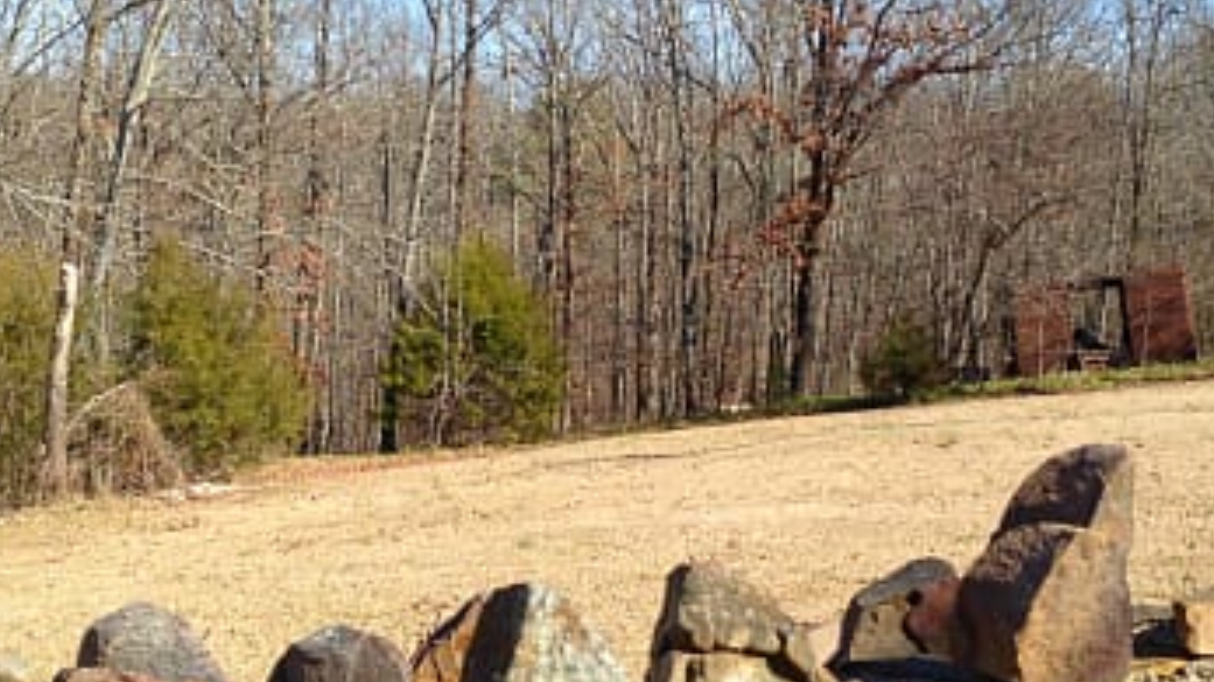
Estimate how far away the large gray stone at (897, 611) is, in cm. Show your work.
Edges: (842, 616), (950, 616)
Actual size ≈ 11.9 cm
Size in pixels = 950 - 842 = 108 px
Focal length ≈ 1730 px
Depth = focal length · actual size / size in pixels = 1730 · 11.9 / 108 = 190.6 cm
